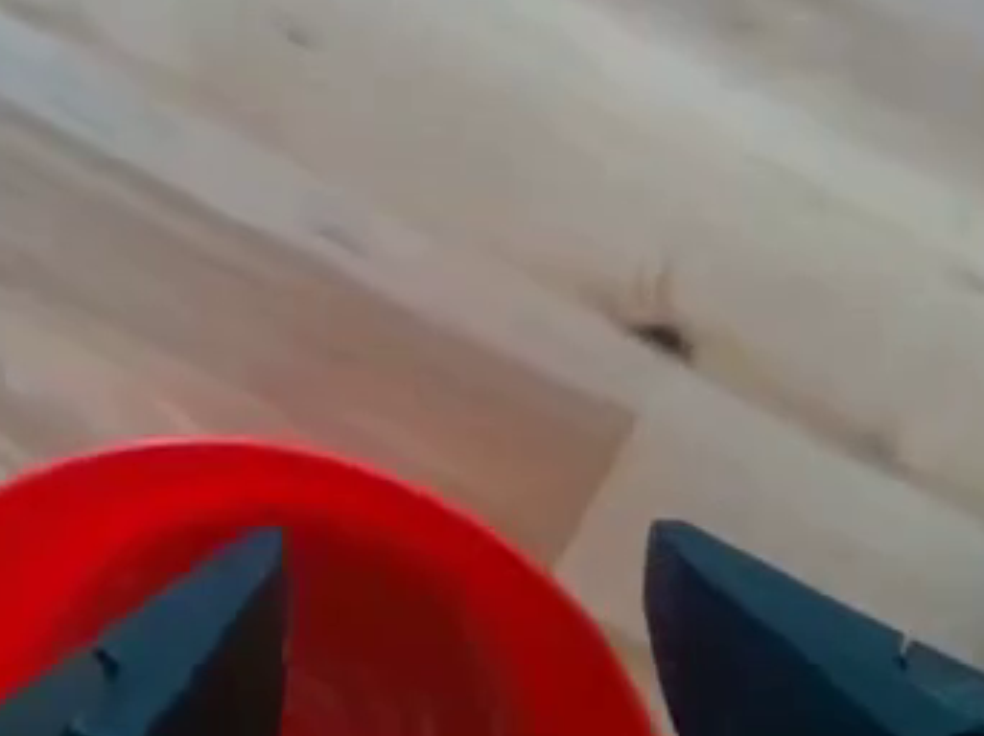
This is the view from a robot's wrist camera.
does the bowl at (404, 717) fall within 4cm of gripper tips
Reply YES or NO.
NO
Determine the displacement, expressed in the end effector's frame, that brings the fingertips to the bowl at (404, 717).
left by 0.9cm, down by 4.8cm, forward by 3.4cm
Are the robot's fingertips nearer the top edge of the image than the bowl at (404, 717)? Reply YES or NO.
YES
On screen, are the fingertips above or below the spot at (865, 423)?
below
